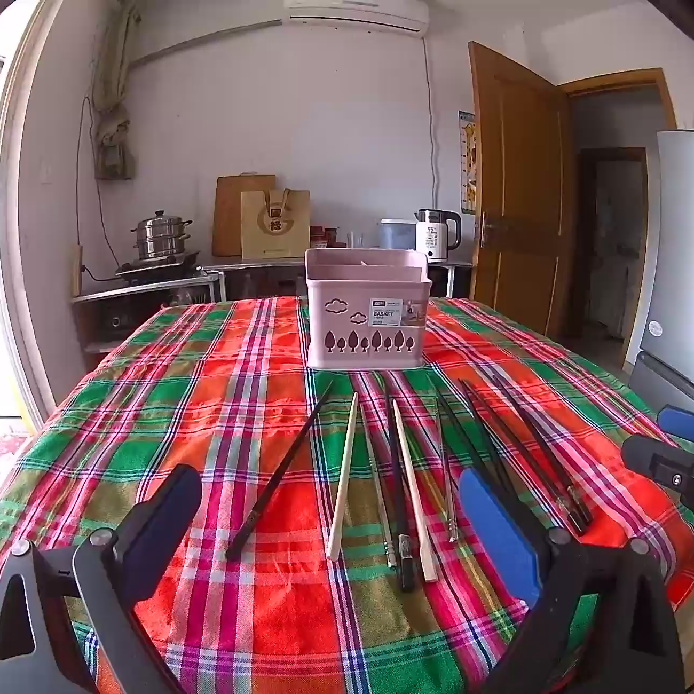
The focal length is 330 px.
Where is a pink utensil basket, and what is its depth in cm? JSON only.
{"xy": [366, 310], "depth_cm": 37.4}
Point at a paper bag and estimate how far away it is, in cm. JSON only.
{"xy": [275, 225], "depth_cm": 135.4}
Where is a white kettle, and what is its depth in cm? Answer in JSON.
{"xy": [437, 233], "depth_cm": 128.1}
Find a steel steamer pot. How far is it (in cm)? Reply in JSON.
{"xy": [162, 235], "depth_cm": 123.9}
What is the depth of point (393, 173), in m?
1.550
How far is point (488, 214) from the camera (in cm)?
128.2
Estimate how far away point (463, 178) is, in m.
1.599
